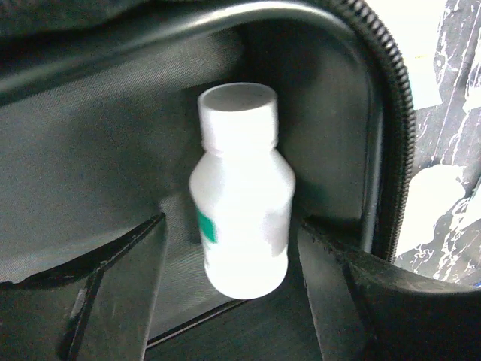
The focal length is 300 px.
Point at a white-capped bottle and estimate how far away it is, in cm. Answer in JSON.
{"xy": [243, 182], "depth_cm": 11.6}
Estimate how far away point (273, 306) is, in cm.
22.7
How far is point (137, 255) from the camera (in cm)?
10.5
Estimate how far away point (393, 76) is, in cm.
7.3
